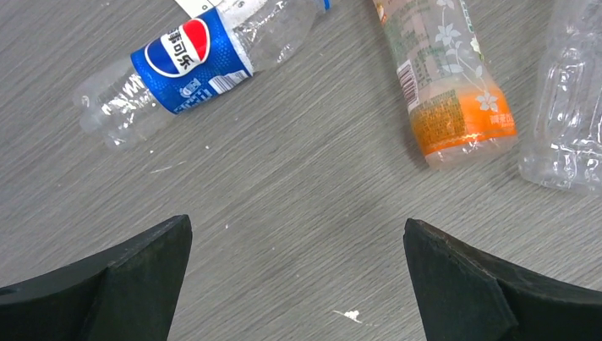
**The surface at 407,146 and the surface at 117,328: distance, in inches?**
About 9.8 in apart.

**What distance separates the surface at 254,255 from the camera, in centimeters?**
30.8 cm.

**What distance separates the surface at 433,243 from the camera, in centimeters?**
Roughly 11.5 cm from the viewpoint.

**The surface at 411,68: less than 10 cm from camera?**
No

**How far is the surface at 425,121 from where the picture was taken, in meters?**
The depth is 0.238 m.

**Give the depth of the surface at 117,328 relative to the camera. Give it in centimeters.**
It's roughly 9.0 cm from the lens.

